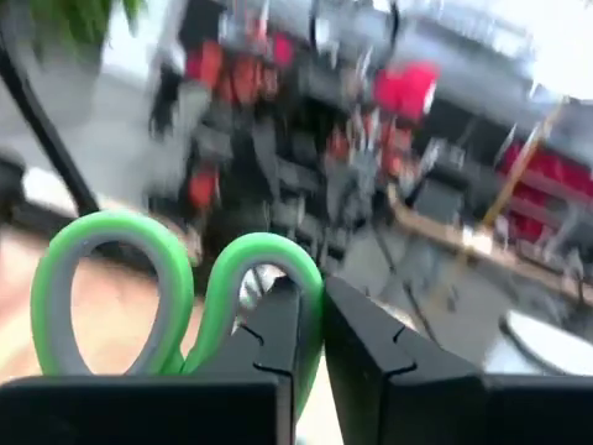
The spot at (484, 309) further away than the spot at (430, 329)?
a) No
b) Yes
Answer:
b)
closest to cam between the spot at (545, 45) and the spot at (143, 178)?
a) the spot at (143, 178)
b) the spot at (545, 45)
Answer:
a)
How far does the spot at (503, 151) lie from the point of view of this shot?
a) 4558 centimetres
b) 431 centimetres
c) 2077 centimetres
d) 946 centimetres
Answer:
b)
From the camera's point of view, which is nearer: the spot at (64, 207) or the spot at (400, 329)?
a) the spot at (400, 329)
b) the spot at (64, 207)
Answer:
a)
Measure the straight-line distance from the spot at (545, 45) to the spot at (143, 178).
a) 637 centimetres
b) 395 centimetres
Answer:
b)
